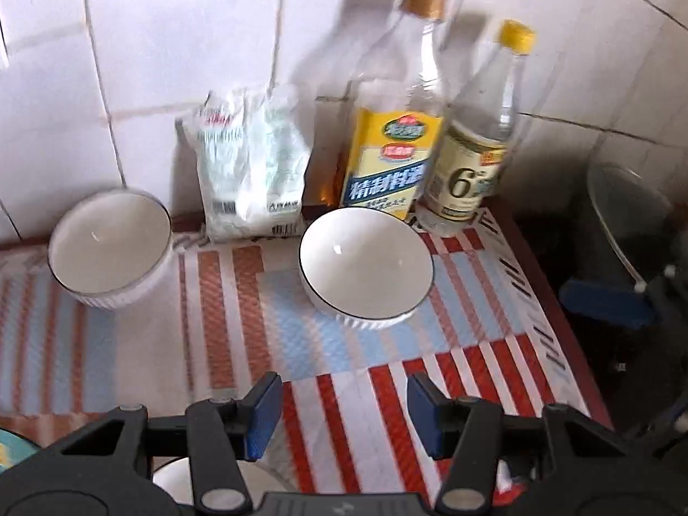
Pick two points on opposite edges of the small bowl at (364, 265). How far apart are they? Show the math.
Real size: about 11.5 cm
Edges: (305, 233), (422, 301)
Size in pixels = sqrt((422 - 305)^2 + (301 - 233)^2) = 135 px
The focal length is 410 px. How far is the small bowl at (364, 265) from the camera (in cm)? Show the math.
Depth = focal length * real size / size in pixels = 410 * 11.5 / 135 = 34.9 cm
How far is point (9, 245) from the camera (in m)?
0.352
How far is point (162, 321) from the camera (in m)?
0.343
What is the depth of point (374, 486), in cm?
29.5
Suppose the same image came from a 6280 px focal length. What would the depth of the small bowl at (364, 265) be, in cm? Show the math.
Depth = focal length * real size / size in pixels = 6280 * 11.5 / 135 = 535.0 cm
